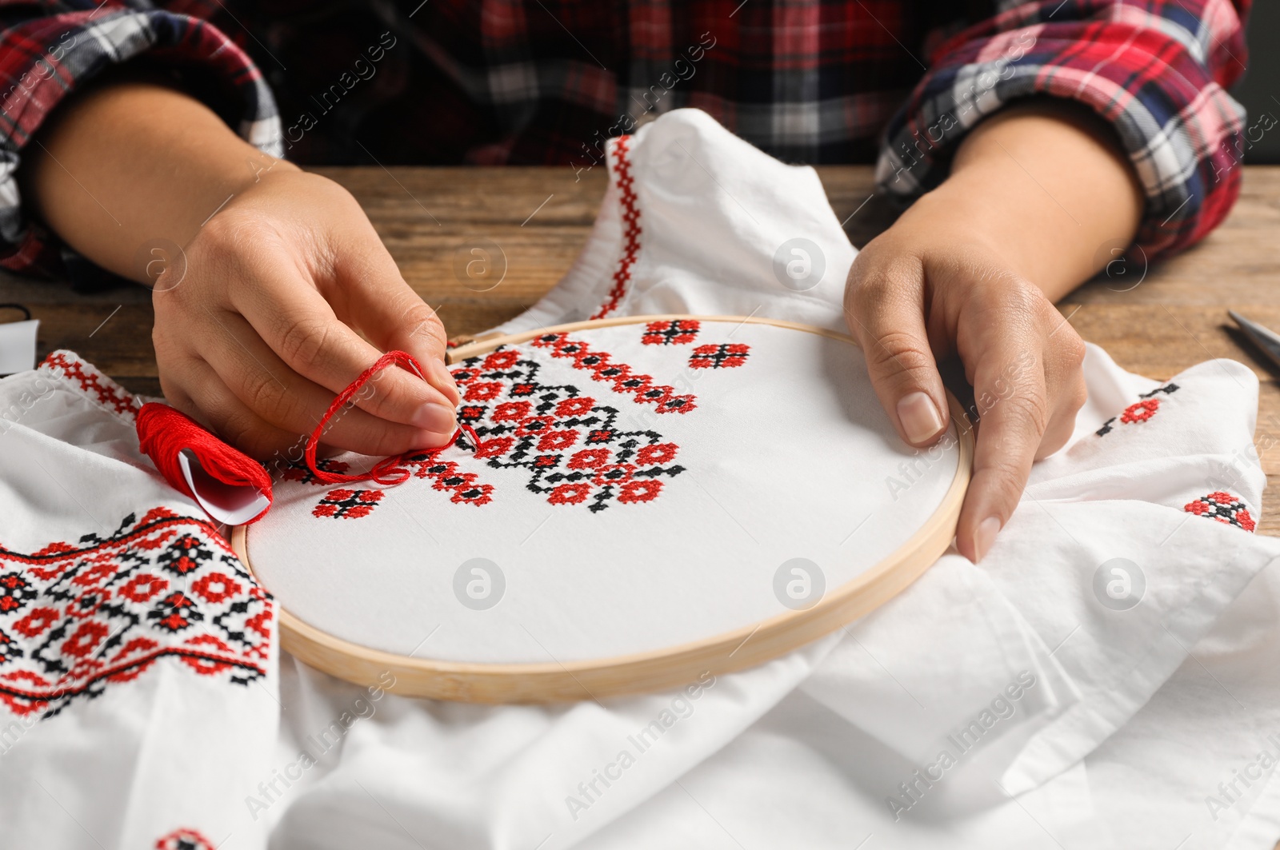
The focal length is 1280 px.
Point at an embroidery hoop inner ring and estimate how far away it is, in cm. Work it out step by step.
Position in the image: (650, 662)
Endpoints: (298, 657), (953, 528)
Size in pixels = sqrt((953 - 298)**2 + (657 - 528)**2) = 668 px
Actual size ~ 18.5 cm
Distance from the camera = focal length * actual size / size in pixels = 1280 * 18.5 / 668 = 35.4 cm
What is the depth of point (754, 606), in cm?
35.7
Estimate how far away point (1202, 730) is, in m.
0.374
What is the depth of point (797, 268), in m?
0.519
